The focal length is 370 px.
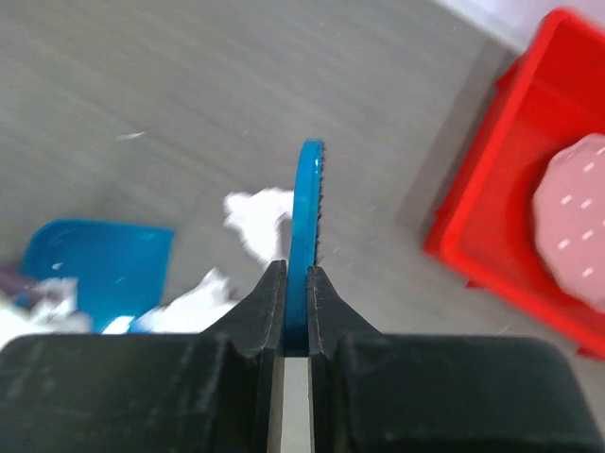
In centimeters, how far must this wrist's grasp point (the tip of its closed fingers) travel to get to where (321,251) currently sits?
22.8

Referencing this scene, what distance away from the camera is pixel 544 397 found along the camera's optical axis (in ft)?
0.101

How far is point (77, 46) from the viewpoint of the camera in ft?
1.203

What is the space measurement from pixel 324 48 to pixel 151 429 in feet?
1.418

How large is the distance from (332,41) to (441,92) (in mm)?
137

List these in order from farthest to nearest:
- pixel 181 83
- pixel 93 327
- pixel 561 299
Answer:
pixel 561 299, pixel 181 83, pixel 93 327

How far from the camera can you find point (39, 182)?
0.346 m

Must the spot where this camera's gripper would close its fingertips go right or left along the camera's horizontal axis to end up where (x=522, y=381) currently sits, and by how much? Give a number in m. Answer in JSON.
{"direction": "right", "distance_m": 0.022}

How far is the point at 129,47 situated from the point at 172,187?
0.153 m

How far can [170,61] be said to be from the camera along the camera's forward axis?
37.8 cm

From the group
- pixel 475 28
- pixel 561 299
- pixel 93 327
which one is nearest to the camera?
pixel 93 327

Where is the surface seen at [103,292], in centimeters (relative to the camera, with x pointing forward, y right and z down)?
(34.1, -18.6, 6.1)

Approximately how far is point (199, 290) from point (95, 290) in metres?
0.095

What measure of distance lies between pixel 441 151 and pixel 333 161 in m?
0.125

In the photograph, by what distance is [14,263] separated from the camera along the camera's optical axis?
33.4cm

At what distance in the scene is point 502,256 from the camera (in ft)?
1.326

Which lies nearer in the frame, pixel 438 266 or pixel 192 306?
pixel 192 306

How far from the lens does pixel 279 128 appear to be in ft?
1.266

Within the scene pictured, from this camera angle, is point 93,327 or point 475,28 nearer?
point 93,327

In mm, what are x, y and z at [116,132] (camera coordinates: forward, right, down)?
(362, -184, -92)

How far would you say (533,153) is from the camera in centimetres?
42.5

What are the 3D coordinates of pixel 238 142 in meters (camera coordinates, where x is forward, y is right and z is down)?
(0.378, -0.067, -0.085)

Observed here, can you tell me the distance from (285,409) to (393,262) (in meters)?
0.179

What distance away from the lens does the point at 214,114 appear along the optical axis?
0.378 m

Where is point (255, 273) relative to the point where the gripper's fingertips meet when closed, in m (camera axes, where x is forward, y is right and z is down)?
(0.215, -0.045, 0.028)

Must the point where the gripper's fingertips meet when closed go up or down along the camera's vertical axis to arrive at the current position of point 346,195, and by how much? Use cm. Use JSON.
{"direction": "up", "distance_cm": 5.0}
